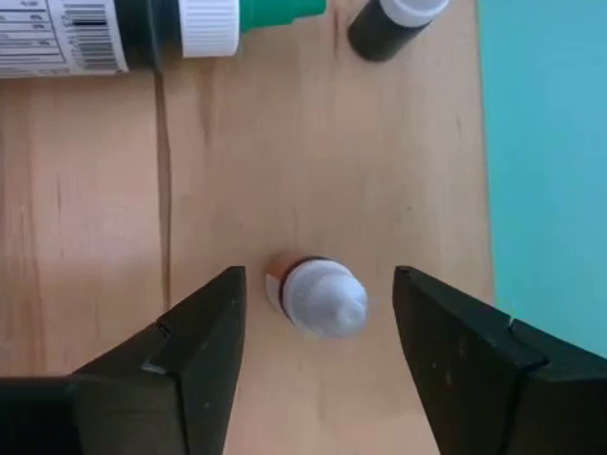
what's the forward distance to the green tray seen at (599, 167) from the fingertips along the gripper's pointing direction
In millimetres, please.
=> 57
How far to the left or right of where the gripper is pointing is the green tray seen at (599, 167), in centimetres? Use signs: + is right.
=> +10.3
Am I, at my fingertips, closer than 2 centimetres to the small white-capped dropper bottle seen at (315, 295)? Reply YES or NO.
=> YES.
